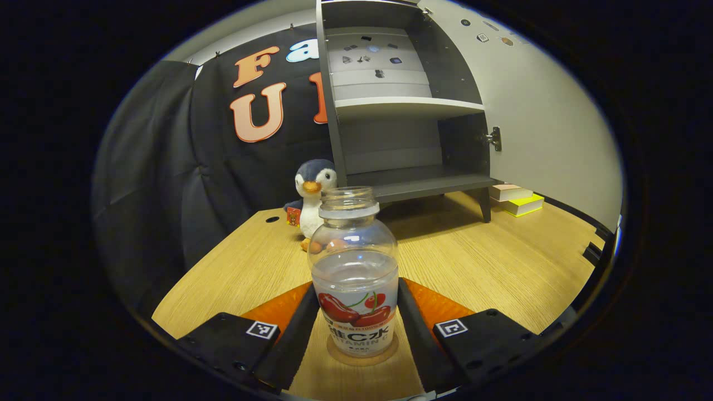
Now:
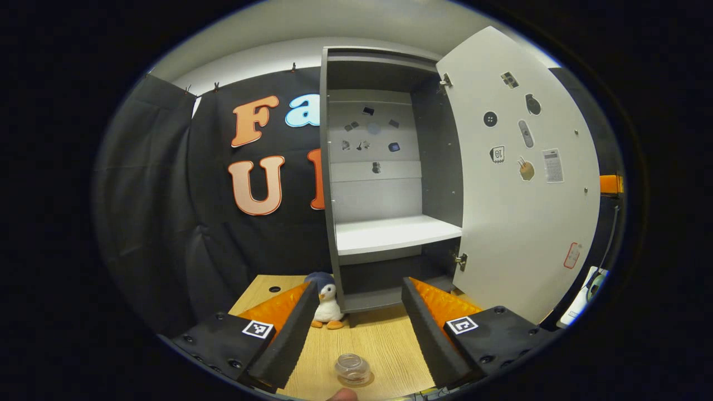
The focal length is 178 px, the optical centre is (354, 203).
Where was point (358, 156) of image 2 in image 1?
[360, 66]
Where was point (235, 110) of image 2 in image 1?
[237, 63]
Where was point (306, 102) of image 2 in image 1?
[306, 45]
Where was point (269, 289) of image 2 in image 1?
[266, 220]
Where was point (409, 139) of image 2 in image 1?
[410, 56]
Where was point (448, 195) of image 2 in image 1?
[457, 85]
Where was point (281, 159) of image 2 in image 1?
[282, 85]
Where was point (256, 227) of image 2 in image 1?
[257, 156]
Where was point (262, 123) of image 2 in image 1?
[263, 65]
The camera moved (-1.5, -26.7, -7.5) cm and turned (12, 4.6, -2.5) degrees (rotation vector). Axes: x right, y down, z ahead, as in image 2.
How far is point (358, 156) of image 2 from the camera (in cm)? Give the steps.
In image 1: (360, 66)
Lens distortion: too large to triangulate
Depth by eye: about 66.3 cm
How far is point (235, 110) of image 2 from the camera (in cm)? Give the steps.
In image 1: (237, 63)
Lens distortion: too large to triangulate
Depth by eye: about 74.3 cm
